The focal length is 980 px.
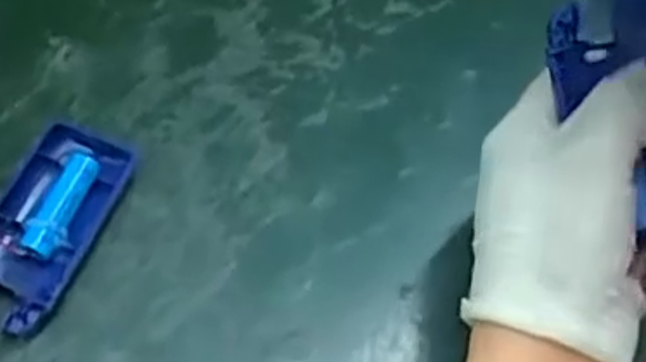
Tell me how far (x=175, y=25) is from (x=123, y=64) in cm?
3.6

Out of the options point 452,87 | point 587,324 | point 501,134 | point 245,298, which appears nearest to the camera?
point 587,324

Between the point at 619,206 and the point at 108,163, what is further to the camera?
the point at 108,163

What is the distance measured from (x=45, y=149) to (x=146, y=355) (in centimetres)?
10.6

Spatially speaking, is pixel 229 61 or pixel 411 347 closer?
pixel 411 347

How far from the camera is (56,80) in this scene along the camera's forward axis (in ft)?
1.524

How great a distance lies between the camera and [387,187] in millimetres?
444

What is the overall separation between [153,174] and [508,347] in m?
0.186

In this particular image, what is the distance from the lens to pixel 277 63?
478 millimetres

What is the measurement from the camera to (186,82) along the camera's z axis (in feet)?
1.535

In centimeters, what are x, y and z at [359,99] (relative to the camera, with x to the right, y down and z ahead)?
(1.7, -3.9, 47.0)

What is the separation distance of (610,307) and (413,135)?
0.151 meters

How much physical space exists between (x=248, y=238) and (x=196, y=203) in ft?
0.098

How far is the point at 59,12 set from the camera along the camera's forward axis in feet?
1.567

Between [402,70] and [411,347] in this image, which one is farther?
[402,70]

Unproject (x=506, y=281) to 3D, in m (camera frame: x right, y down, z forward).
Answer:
(0.060, 0.033, 0.331)

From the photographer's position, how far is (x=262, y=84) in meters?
0.472

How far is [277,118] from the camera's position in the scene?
18.16 inches

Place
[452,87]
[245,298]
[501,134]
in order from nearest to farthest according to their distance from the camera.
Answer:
[501,134]
[245,298]
[452,87]

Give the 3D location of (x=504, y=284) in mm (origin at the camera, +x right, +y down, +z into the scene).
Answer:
(60, 34, 331)

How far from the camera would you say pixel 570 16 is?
1.192 feet

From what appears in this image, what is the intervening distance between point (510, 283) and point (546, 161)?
0.145ft

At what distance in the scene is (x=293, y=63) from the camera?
0.480 m
